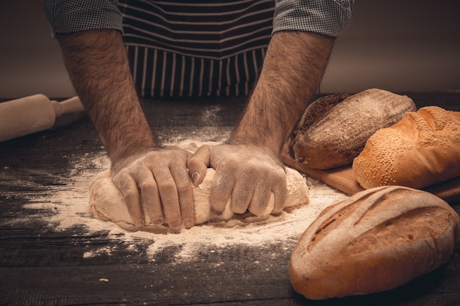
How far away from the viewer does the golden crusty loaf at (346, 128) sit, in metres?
1.297 metres
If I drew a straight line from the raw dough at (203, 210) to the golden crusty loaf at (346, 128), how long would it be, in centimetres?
29.1 centimetres
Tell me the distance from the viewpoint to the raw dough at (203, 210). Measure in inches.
45.8 inches
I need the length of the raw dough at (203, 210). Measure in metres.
0.317 metres
